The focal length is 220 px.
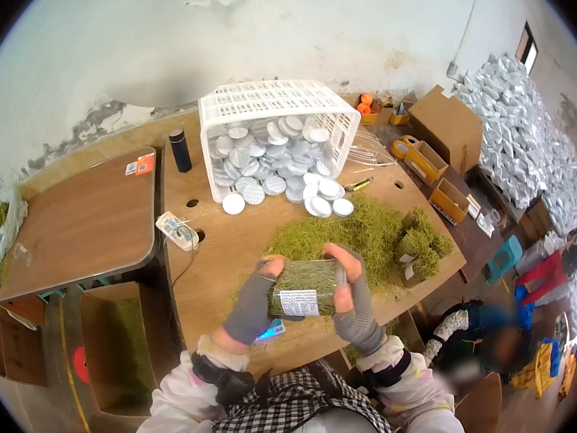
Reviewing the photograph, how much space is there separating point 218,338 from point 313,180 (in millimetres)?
724

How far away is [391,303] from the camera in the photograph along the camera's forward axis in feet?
2.209

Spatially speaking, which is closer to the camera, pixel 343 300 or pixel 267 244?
pixel 343 300

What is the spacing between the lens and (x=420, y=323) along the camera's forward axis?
4.212ft

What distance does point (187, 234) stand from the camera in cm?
69.5

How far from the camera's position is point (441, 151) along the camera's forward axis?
129.9 cm

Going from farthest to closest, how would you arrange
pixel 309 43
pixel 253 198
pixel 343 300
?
pixel 309 43, pixel 253 198, pixel 343 300

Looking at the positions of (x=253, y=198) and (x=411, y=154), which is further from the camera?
(x=411, y=154)

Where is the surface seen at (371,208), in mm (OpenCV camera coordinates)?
(323, -31, 824)

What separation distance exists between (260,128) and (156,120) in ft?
2.055

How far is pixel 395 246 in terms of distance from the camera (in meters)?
0.764

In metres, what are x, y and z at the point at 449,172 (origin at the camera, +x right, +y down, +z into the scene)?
(1.096, -0.306, 1.206)

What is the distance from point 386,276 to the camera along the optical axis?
2.398ft

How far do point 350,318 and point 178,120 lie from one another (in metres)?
1.199

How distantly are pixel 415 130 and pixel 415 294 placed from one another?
131.9 centimetres

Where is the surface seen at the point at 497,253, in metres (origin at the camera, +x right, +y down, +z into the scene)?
(2.108, 0.354, 1.467)

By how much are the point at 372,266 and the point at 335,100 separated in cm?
62.8

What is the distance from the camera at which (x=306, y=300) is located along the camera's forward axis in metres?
0.280

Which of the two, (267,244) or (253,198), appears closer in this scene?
(267,244)

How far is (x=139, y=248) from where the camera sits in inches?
26.71

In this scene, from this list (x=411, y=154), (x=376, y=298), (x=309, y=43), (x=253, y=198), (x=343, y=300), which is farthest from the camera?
(x=411, y=154)

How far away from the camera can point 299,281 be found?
29.1 cm

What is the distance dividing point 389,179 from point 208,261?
0.911 meters
